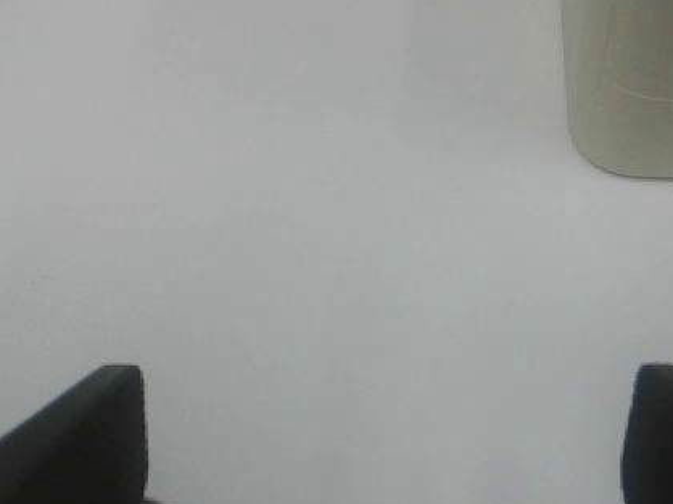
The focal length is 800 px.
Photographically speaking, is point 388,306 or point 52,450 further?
point 388,306

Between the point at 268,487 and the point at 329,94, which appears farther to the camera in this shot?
the point at 329,94

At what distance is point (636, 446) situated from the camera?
0.116 m

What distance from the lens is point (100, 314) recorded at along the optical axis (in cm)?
37.5

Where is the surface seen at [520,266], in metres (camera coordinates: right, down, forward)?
(0.085, 0.007, 0.369)

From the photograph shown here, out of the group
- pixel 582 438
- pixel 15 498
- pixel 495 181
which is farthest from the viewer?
pixel 495 181

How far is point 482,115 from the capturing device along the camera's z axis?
0.416 meters

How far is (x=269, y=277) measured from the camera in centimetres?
37.7

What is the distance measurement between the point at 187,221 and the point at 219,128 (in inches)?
2.32

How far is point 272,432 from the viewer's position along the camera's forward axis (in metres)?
0.341

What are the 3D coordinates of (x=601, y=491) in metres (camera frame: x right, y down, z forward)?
(0.104, 0.094, 0.317)

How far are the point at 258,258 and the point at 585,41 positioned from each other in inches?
7.02

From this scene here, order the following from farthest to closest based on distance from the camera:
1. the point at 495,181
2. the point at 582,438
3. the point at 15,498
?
the point at 495,181, the point at 582,438, the point at 15,498

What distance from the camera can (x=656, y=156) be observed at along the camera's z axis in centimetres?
36.8

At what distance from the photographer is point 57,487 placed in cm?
9.3

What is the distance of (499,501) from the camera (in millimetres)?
319

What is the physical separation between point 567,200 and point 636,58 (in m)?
0.086

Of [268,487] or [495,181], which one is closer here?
[268,487]

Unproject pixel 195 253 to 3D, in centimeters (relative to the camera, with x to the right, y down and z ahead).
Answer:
(-6.7, 0.1, 38.8)

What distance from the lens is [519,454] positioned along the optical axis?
327 millimetres

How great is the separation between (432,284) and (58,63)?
249mm

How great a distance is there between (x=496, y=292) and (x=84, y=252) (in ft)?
0.642

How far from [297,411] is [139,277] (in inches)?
3.98
